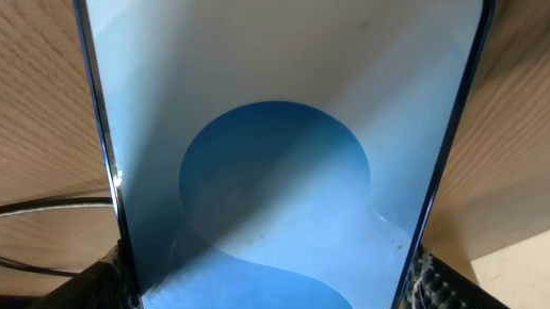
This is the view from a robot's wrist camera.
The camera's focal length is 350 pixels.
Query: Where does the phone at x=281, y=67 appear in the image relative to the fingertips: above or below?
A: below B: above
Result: B: above
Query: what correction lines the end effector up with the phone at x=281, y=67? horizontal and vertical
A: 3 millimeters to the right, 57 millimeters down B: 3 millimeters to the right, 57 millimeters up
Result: B: 3 millimeters to the right, 57 millimeters up
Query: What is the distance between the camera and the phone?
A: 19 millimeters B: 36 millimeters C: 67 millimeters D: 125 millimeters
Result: C: 67 millimeters
